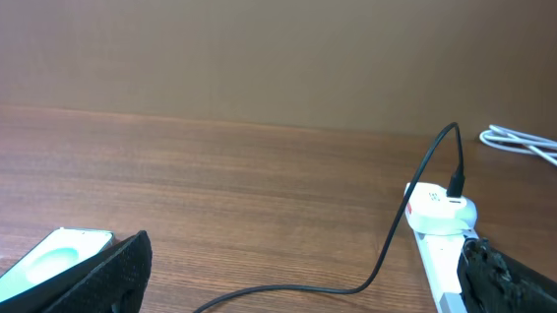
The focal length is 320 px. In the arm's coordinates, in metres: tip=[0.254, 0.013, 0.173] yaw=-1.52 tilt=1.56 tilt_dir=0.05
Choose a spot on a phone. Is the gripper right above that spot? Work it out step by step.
Phone: pixel (69, 245)
Where the gripper would land: below the picture
Gap right in the picture ≈ -0.230 m
Gap up in the picture ≈ 0.169 m
Picture right, in the arm's axes = (cos(yaw), sin(yaw)) = (cos(-1.52), sin(-1.52)) = (0.051, -0.999)
Picture up, in the arm's axes = (-sin(yaw), cos(yaw)) = (0.999, 0.051)
Move = gap right × picture right + gap up × picture up = -0.230 × (0.051, -0.999) + 0.169 × (0.999, 0.051) = (0.157, 0.238) m
Goal = tip + move = (0.254, 0.013) + (0.157, 0.238) = (0.411, 0.251) m
Length of the move = √(0.157² + 0.238²) = 0.285 m
Lined up (within 0.02 m)? 0.285 ≥ 0.02, so no
